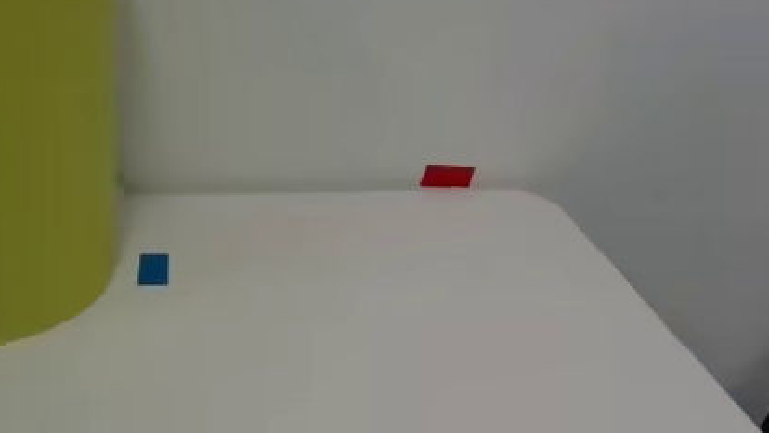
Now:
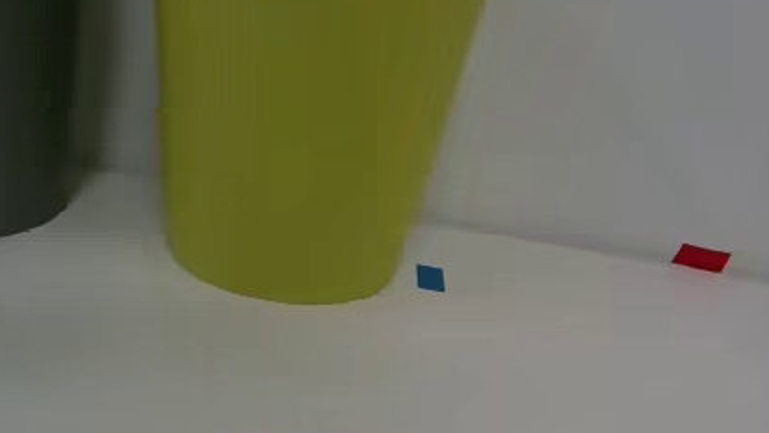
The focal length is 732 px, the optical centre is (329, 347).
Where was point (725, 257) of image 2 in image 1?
[469, 170]
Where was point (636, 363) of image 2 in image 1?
[363, 328]
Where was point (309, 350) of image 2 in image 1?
[6, 402]
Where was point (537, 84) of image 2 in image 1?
[234, 31]
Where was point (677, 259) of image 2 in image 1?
[423, 181]
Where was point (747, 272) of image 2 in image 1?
[492, 180]
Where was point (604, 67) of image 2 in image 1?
[299, 2]
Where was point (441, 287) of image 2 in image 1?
[164, 277]
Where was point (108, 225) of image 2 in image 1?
out of view
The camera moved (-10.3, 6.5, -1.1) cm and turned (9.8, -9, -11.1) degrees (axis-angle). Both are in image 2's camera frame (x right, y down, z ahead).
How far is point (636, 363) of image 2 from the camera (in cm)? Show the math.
In image 1: (363, 328)
Lens distortion: small
Without the rotation = (363, 328) rotated by (-9.8, 9, 11.1) degrees = (471, 473)
Shift in x = 471 - 636 = -165 px
Pixels from centre = 471 - 329 = 142 px
Depth = (focal length * move right - pixels from centre * move ahead) / shift = (732 * (-10.3) - 142 * (-1.1)) / (-165) = (-7539.6 - (-156.2)) / (-165) = -7383.4 / (-165) = 44.7 cm
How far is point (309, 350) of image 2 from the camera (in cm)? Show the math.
In image 1: (6, 402)
Lens distortion: small
Without the rotation = (6, 402) rotated by (-9.8, 9, 11.1) degrees = (114, 473)
Shift in x = 114 - 309 = -195 px
Pixels from centre = 114 - 329 = -215 px
Depth = (focal length * move right - pixels from centre * move ahead) / shift = (732 * (-10.3) - (-215) * (-1.1)) / (-195) = (-7539.6 - 236.5) / (-195) = -7776.1 / (-195) = 39.9 cm
